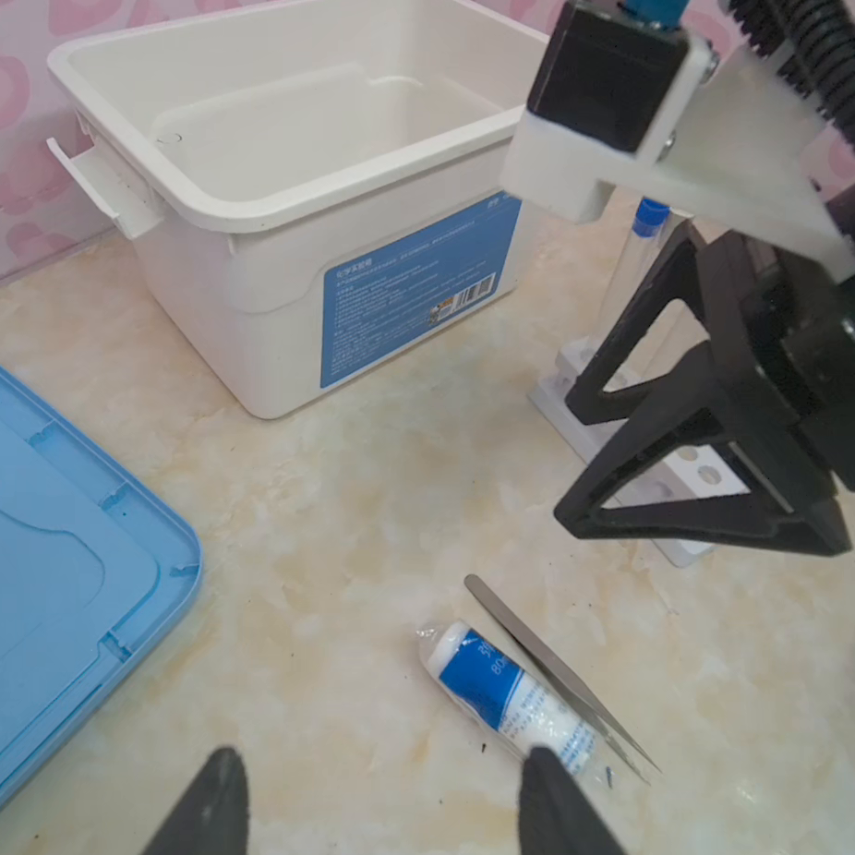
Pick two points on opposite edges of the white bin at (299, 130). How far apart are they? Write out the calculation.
Physical size ≈ 28.0 cm
Edges: (280, 1), (352, 377)
Size in pixels = √((352 − 280)² + (377 − 1)²) = 383 px
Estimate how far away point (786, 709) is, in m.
0.34
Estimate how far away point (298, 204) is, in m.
0.30
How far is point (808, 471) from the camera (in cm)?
16.0
